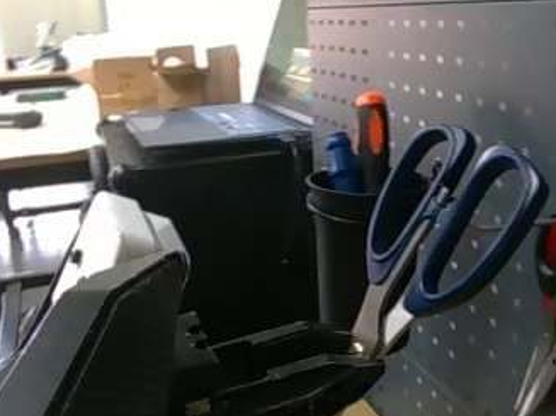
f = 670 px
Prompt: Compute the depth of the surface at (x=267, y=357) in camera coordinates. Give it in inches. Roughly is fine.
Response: 11 inches

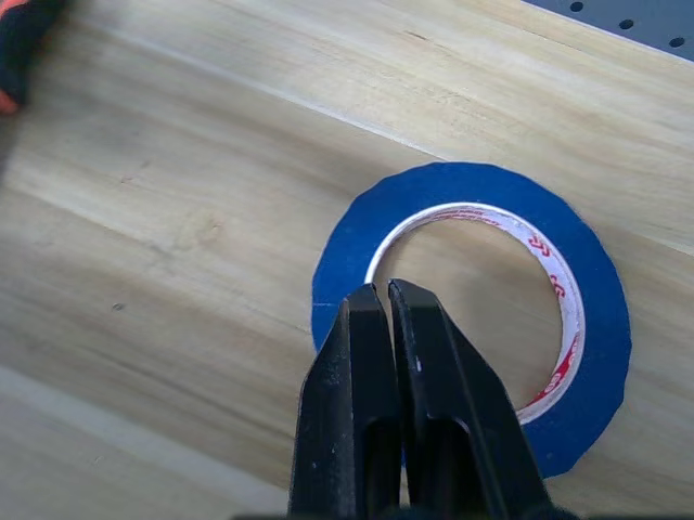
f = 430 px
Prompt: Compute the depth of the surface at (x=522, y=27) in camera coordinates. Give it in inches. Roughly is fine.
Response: 7 inches

